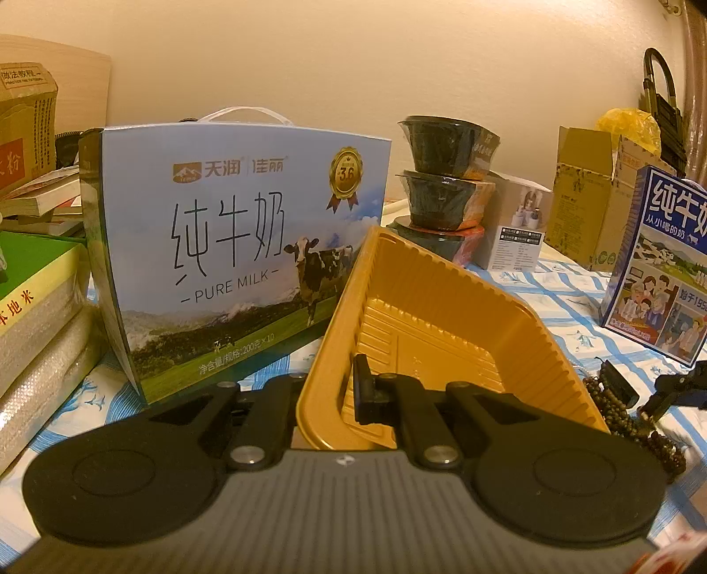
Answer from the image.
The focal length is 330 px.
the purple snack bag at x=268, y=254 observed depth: purple snack bag not found
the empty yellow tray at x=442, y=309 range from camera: 33.2 centimeters
